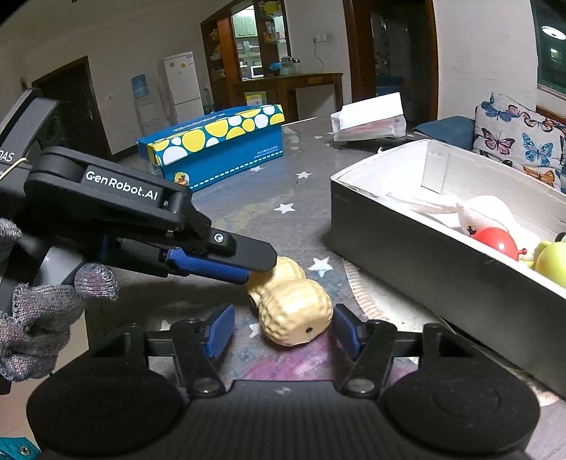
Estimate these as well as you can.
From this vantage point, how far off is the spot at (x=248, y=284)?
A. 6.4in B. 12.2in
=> A.
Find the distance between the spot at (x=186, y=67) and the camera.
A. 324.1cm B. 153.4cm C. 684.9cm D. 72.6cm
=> A.
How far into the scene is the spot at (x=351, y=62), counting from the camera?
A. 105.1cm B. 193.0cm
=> B.
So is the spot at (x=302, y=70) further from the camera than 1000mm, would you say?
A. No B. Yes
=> B.
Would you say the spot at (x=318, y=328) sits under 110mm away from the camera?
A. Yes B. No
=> B.
